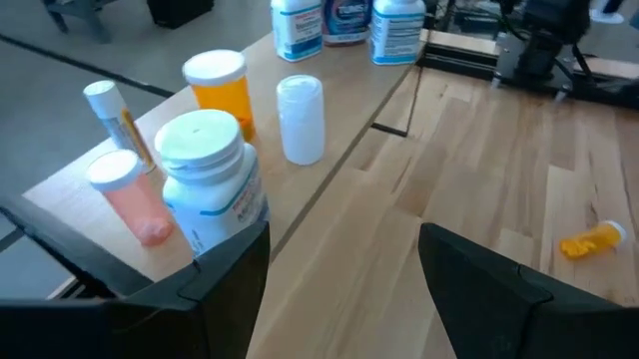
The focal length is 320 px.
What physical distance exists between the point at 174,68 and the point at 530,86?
8.179 ft

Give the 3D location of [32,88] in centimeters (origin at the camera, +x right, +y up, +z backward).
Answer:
(-205.9, 67.0, -227.9)

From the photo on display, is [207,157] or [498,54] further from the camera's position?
[498,54]

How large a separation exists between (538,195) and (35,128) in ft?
8.428

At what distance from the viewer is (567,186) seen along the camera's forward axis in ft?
1.389

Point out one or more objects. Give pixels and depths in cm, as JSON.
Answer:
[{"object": "white jar", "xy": [209, 179], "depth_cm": 15.0}]

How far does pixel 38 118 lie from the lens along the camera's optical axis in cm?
202.0

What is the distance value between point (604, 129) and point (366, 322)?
49.6 centimetres

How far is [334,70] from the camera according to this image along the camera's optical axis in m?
0.358

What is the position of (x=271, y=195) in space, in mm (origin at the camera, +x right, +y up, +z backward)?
(-36, -10, -234)

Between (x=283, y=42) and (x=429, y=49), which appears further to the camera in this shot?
(x=429, y=49)

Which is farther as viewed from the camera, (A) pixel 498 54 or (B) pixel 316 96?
(A) pixel 498 54

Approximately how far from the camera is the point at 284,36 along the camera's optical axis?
35.8 cm

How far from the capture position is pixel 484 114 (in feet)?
1.774

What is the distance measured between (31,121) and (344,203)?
2470mm

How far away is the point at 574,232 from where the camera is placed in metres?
0.374

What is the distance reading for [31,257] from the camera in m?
1.328

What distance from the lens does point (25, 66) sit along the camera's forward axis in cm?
251.5
